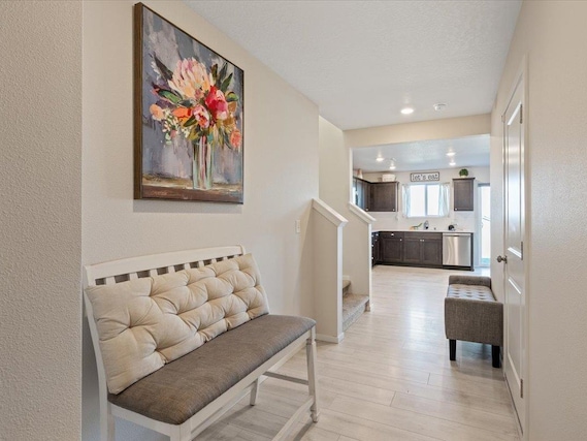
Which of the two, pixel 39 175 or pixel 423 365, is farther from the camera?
pixel 423 365

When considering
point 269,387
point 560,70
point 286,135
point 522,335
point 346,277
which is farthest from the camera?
point 346,277

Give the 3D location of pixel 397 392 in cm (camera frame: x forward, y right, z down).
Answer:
(233, 72, 120)

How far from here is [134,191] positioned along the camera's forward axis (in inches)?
63.5

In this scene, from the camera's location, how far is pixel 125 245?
1.58 metres

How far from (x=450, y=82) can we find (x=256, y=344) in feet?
8.84

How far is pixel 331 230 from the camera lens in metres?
3.33

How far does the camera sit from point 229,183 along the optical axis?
7.16 ft

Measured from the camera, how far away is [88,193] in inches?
55.9

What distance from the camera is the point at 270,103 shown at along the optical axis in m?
2.72

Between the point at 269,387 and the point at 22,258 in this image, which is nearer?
the point at 22,258

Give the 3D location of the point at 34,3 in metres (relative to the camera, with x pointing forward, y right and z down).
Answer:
(0.81, -0.61, -0.51)

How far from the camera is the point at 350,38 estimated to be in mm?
2205

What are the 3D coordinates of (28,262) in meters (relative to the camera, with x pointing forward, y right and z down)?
(0.80, -0.61, 0.10)

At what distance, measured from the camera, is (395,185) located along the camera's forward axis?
28.4 ft

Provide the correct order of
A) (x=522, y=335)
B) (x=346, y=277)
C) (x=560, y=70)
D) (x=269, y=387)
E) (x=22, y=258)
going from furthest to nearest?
(x=346, y=277), (x=269, y=387), (x=522, y=335), (x=560, y=70), (x=22, y=258)

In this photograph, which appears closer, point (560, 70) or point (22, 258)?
point (22, 258)

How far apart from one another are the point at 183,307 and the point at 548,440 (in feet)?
5.25

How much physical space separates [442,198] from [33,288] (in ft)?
28.0

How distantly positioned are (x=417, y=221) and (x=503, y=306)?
6.23 metres

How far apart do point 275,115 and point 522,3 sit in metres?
1.73

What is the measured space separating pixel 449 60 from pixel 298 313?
2.40 m

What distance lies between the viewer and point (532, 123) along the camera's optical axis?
5.22ft
